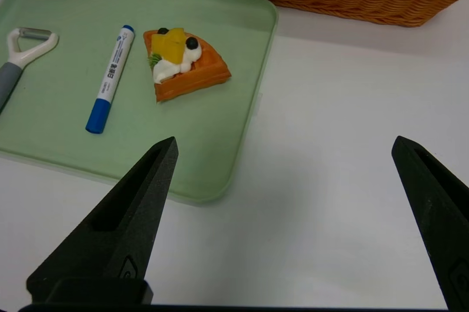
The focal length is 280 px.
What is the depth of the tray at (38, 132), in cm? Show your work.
Physical size ≈ 30.5 cm
Opposite edges: (8, 101), (254, 101)
Size in pixels = 254 - 8 = 246 px
Distance from the camera = focal length · physical size / size in pixels = 280 · 30.5 / 246 = 34.7 cm
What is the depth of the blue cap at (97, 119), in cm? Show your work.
Physical size ≈ 4.0 cm
Opposite edges: (93, 132), (104, 100)
Size in pixels = √((104 - 93)² + (132 - 100)²) = 34 px
Distance from the camera = focal length · physical size / size in pixels = 280 · 4.0 / 34 = 32.9 cm
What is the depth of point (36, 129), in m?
0.33
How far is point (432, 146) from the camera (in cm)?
29.2
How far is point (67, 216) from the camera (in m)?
0.30
